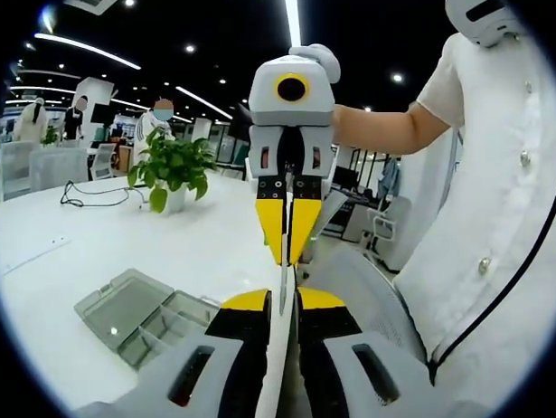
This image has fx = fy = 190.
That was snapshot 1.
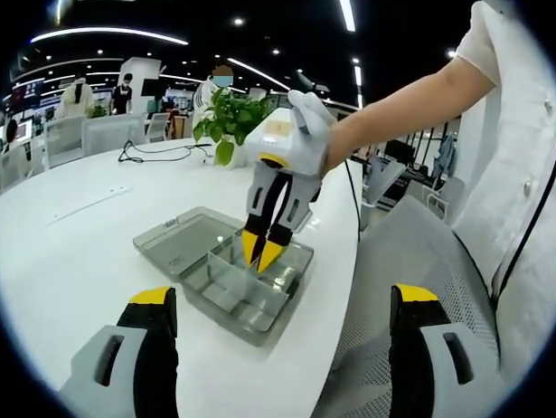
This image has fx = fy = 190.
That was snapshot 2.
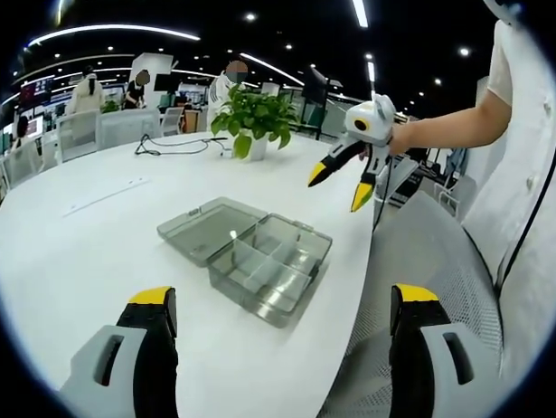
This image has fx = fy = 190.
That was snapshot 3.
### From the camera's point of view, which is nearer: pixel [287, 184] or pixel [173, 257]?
pixel [173, 257]

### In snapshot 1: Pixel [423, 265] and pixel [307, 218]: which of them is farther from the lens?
pixel [423, 265]

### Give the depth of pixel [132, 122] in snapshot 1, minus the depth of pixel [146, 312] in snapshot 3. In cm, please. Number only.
364.3

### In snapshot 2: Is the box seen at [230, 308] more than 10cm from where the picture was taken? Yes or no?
Yes.

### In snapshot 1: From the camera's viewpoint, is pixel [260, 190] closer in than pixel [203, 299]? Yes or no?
Yes.

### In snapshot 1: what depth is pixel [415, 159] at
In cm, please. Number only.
206.7

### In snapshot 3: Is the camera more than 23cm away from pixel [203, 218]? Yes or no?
Yes.

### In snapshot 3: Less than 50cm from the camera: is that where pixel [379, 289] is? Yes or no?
Yes.

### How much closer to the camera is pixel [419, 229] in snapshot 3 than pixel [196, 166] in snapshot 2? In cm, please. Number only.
39.5

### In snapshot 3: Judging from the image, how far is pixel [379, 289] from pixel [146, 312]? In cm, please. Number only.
30.7

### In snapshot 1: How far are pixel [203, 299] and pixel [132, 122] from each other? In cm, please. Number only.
579.0

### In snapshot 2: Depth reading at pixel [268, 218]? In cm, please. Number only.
23.0

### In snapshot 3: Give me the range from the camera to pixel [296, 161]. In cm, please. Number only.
87.7

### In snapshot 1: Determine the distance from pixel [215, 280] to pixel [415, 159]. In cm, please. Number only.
277.0

